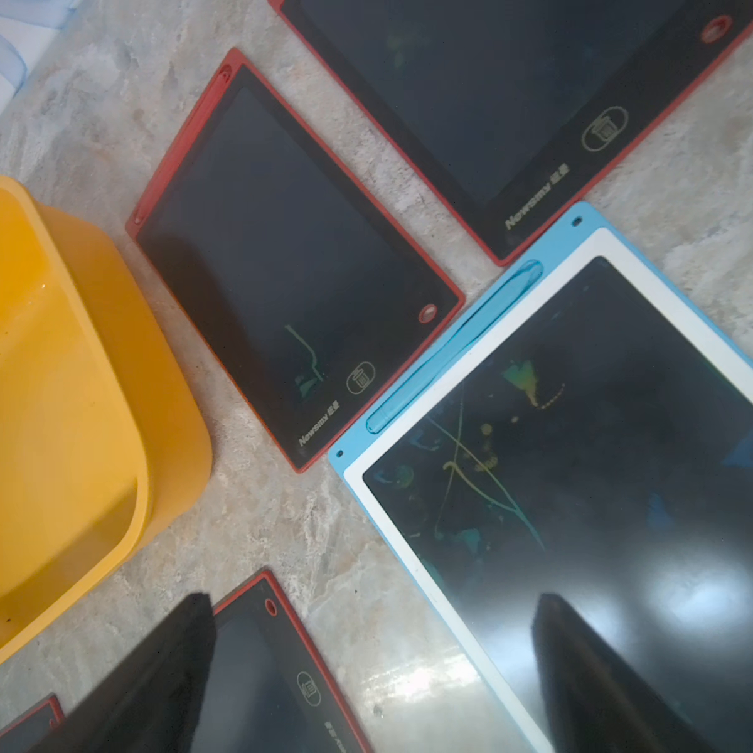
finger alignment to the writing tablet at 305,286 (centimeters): 4.8 to the left and 1.7 up
